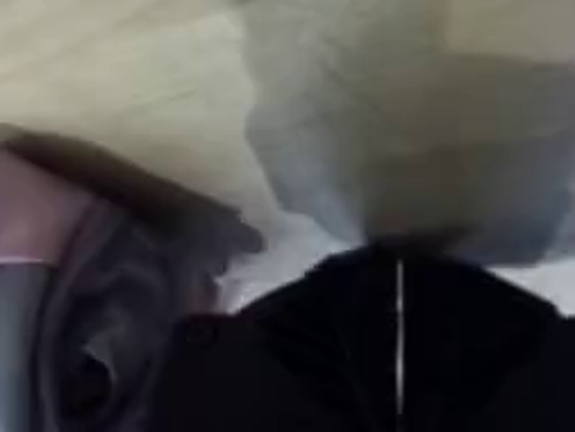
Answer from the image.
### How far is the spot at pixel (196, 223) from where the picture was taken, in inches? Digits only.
8.4

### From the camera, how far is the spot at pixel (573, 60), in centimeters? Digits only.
12.6

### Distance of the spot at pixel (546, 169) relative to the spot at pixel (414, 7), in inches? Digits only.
1.9

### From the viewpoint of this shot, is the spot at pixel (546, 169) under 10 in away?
yes

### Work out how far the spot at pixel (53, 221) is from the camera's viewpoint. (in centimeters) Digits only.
18.6

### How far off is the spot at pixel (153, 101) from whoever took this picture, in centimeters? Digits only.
16.6

